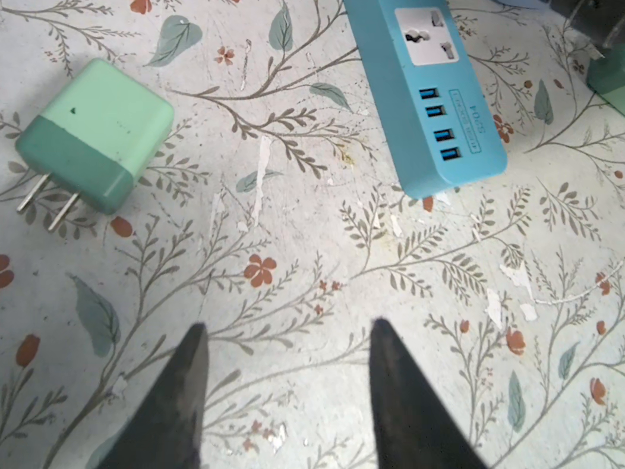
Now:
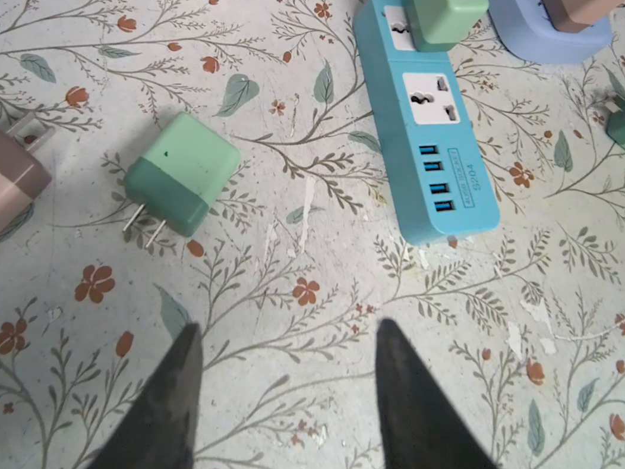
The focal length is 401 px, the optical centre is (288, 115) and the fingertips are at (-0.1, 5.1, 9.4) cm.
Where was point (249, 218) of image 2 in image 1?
[190, 188]
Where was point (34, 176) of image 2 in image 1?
out of view
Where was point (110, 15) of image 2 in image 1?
out of view
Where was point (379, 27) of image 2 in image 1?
out of view
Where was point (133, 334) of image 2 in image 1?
[39, 337]
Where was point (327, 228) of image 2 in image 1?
[285, 196]
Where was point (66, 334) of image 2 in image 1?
out of view
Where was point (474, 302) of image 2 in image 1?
[451, 270]
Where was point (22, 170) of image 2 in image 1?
out of view
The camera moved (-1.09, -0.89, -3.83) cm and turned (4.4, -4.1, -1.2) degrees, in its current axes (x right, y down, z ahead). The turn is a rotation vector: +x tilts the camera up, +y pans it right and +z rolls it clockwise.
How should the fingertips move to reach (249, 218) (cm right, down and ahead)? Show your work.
In image 1: (190, 188)
Lens distortion: small
Without the rotation = (190, 188) rotated by (-4.4, 4.1, 1.2) degrees = (217, 217)
Shift in x = 217 − 249 = -32 px
Pixels from centre = 217 − 288 = -71 px
Depth = (focal length × move right − pixels from centre × move ahead) / shift = (401 × (-1.09) − (-71) × (-3.83)) / (-32) = (-437.09 − 271.93) / (-32) = -709.02 / (-32) = 22.2 cm
Right of the camera ≈ -2.2 cm
Down from the camera ≈ 5.4 cm
Offset = (right, down, depth) − fingertips = (-2.2, 5.4, 22.2) − (-0.1, 5.1, 9.4) = (-2.1, 0.3, 12.8) cm
If I closed now, would that point be between the fingertips? no
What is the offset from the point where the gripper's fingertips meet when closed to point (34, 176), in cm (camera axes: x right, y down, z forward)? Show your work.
In image 1: out of view, so can't triangulate
Estimated depth ≈ 18.2 cm
Right of the camera ≈ -11.6 cm
Down from the camera ≈ 2.6 cm
Offset = (right, down, depth) − fingertips = (-11.6, 2.6, 18.2) − (-0.1, 5.1, 9.4) = (-11.5, -2.5, 8.8) cm
If I closed now, would that point be between the fingertips? no
